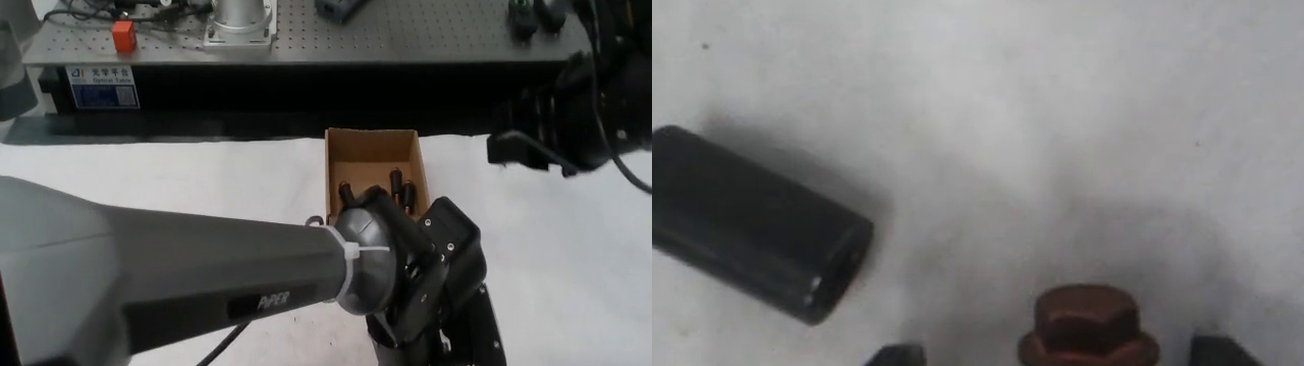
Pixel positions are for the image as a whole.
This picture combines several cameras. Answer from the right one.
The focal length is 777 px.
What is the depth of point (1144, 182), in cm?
12.2
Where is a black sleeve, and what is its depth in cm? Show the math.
Location: (739, 222)
Opposite edges: (710, 275), (764, 168)
Size in pixels = √((764 - 710)² + (275 - 168)²) = 120 px
Actual size ≈ 1.7 cm
Distance from the camera = focal length · actual size / size in pixels = 777 · 1.7 / 120 = 11.0 cm
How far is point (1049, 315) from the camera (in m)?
0.112
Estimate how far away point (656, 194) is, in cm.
11.1
